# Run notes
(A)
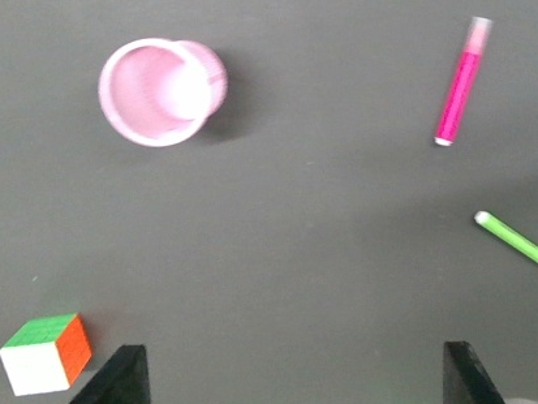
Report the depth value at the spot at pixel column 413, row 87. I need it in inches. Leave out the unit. 20
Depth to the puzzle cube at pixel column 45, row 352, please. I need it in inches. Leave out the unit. 23
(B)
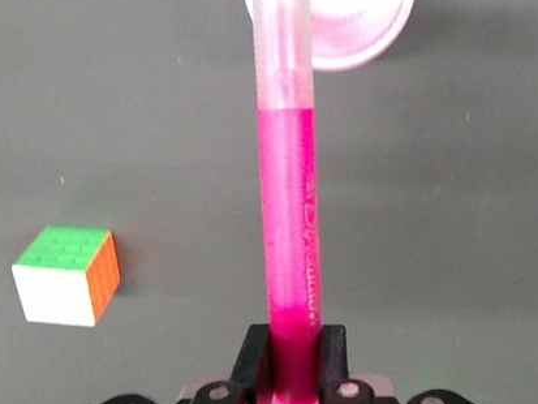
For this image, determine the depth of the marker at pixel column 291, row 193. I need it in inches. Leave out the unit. 6
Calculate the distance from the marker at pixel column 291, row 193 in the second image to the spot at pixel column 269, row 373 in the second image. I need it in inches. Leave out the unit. 2
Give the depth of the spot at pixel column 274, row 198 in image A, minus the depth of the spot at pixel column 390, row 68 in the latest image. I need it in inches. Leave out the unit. 7
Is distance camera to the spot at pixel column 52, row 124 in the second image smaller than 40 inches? yes
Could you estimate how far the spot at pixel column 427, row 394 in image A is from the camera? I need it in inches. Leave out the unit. 24
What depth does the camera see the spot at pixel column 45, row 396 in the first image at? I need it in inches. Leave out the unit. 26
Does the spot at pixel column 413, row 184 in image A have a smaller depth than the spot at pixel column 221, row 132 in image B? no
